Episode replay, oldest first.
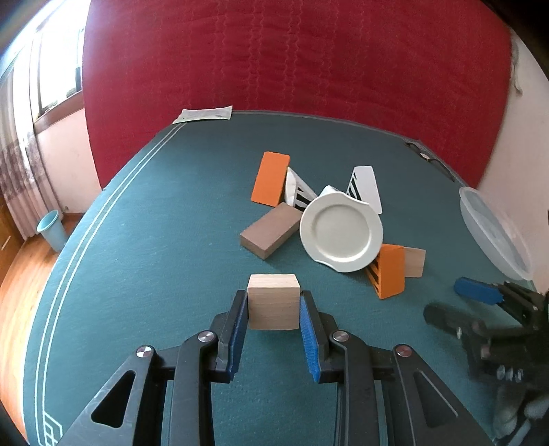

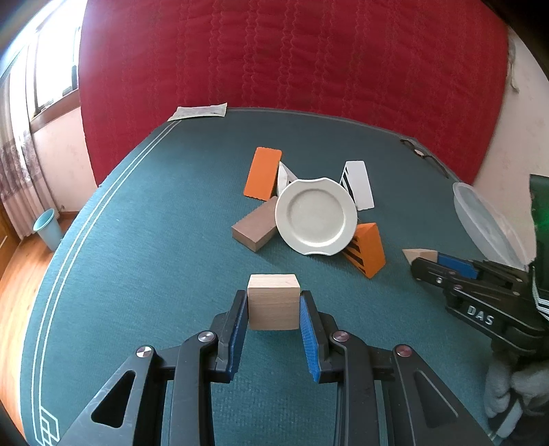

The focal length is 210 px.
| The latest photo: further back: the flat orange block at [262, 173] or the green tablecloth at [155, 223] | flat orange block |
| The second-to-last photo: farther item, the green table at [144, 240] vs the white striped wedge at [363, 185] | white striped wedge |
